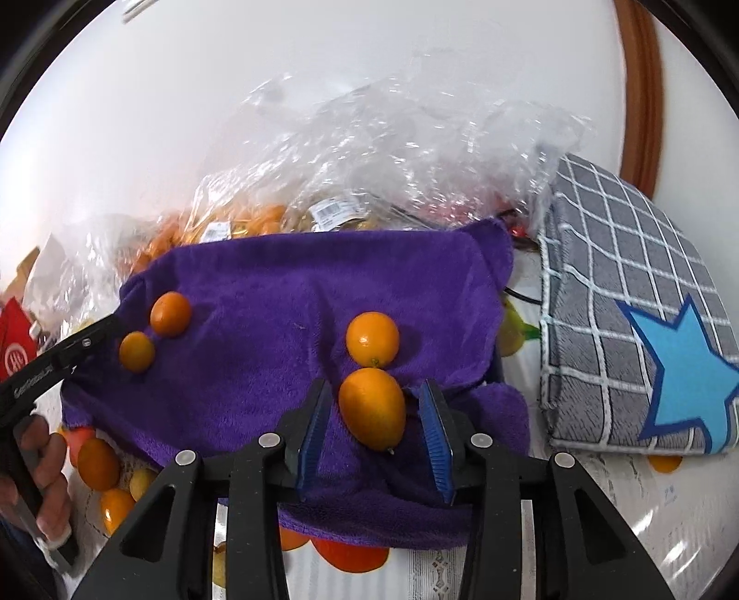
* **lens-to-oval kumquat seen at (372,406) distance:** 0.125 meters.
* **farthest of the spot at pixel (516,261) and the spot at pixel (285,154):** The spot at pixel (285,154).
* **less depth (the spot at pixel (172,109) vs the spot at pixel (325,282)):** The spot at pixel (325,282).
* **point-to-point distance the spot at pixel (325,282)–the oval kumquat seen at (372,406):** 0.138 meters.
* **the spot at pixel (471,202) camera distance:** 0.242 meters.
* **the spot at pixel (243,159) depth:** 0.310 meters.
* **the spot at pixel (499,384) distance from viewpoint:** 0.119 meters.
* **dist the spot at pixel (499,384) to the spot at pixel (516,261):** 0.171 meters.
